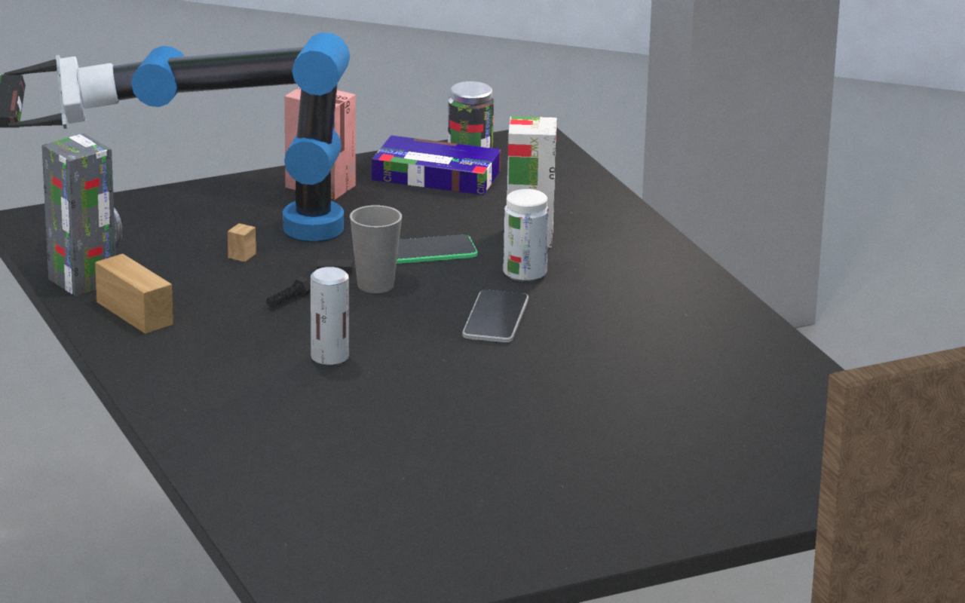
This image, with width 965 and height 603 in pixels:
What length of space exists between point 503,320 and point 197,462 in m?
0.587

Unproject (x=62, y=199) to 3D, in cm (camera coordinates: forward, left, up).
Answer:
(433.7, 61.3, 14.9)

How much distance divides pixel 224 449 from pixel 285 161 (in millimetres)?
683

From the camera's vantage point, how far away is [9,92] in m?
4.598

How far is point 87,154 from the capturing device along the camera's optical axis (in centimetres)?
431.3

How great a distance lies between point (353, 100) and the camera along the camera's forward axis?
4.696 metres

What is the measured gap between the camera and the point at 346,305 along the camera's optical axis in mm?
4174

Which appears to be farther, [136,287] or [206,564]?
[206,564]

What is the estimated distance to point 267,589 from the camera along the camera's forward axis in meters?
3.666

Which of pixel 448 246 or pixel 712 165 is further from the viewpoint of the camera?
pixel 712 165

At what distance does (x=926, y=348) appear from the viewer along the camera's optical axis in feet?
20.046

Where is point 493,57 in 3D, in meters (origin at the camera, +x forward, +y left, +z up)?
(7.520, -0.028, 0.617)

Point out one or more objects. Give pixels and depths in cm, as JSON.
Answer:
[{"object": "box", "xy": [78, 210], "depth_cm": 433.3}, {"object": "block", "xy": [241, 242], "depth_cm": 449.1}]

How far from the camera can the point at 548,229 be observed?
14.949ft

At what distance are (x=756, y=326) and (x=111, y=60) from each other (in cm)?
344.4

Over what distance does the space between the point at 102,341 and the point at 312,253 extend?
1.375ft

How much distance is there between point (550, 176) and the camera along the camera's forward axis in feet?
14.818

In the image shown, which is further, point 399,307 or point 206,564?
point 206,564
